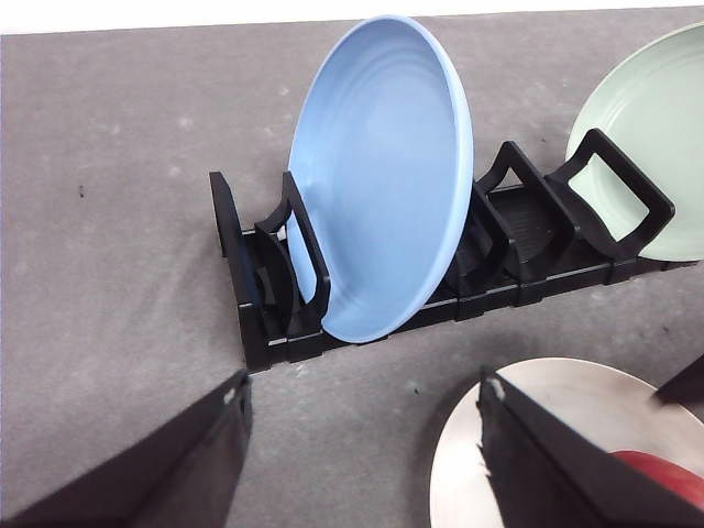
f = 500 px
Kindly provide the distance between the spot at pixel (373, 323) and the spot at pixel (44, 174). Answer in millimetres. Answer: 339 mm
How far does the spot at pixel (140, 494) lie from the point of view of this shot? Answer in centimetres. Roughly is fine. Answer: 7 cm
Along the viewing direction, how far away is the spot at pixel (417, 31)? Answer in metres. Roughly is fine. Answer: 0.27 m
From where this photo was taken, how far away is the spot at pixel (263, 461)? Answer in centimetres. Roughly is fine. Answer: 31 cm
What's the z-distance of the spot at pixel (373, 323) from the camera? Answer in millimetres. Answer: 303 mm
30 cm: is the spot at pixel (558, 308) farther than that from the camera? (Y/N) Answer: Y
